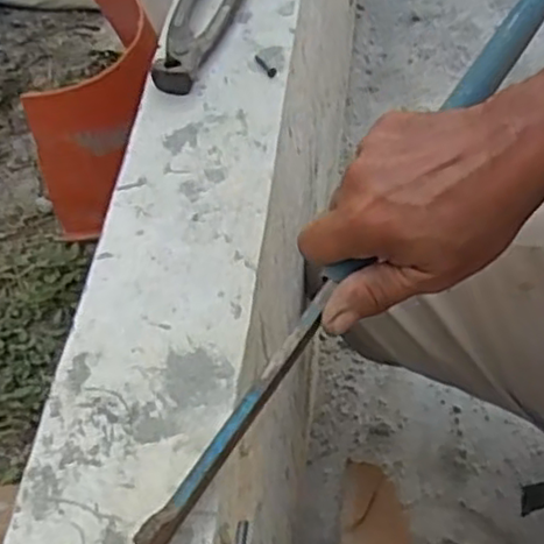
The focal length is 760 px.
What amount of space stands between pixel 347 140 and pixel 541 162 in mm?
679

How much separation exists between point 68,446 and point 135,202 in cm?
15.3

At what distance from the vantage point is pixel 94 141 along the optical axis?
77.9cm

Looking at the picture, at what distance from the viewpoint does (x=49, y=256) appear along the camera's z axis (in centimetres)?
83.6

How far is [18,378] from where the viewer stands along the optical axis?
2.532 ft

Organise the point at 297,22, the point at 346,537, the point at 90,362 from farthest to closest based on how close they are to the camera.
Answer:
the point at 346,537, the point at 297,22, the point at 90,362

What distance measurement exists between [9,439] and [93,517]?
0.393 m

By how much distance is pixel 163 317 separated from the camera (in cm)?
43.8

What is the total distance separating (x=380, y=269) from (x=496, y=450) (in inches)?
18.33

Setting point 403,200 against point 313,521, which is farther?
point 313,521

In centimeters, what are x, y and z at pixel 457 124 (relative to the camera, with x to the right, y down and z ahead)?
(9.7, -7.8, 38.7)

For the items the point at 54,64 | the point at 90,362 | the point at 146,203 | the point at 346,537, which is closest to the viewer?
the point at 90,362

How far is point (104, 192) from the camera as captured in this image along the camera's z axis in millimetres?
815

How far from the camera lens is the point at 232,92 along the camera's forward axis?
0.531 metres

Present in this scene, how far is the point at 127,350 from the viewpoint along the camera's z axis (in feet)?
1.407

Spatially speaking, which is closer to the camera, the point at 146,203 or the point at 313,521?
the point at 146,203

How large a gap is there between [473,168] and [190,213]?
7.22 inches

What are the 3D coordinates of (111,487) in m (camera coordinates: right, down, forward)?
(-0.077, 0.105, 0.391)

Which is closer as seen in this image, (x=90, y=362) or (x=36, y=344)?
(x=90, y=362)

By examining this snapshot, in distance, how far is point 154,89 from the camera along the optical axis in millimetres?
531

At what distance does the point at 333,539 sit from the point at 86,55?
654 mm

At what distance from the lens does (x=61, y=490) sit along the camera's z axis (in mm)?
392

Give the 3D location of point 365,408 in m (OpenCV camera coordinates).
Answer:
(0.100, 0.145, 0.815)
